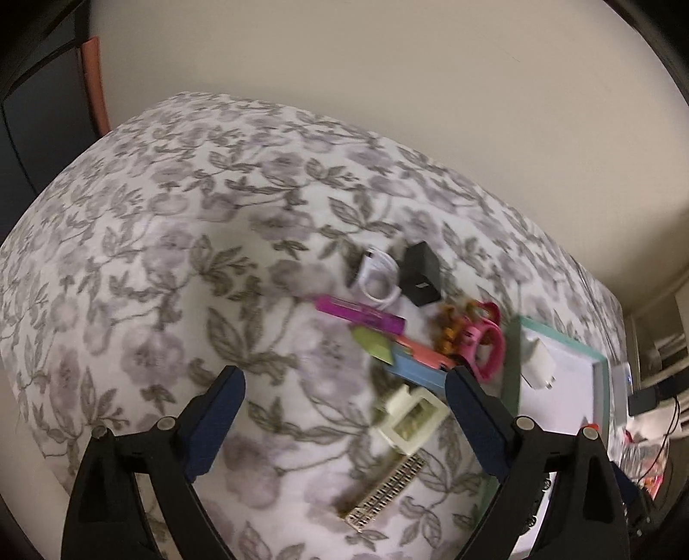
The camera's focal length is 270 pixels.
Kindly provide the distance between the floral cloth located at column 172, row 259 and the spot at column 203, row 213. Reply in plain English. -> Around 2.7 inches.
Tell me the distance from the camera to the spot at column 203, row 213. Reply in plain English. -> Around 10.6 inches.
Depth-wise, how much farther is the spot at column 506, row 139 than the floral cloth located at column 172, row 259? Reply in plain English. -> Around 3.7 inches, I think.
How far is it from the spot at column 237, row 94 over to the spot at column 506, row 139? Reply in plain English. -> Around 23.0 inches, point to point.
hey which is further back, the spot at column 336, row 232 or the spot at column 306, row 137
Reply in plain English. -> The spot at column 306, row 137.
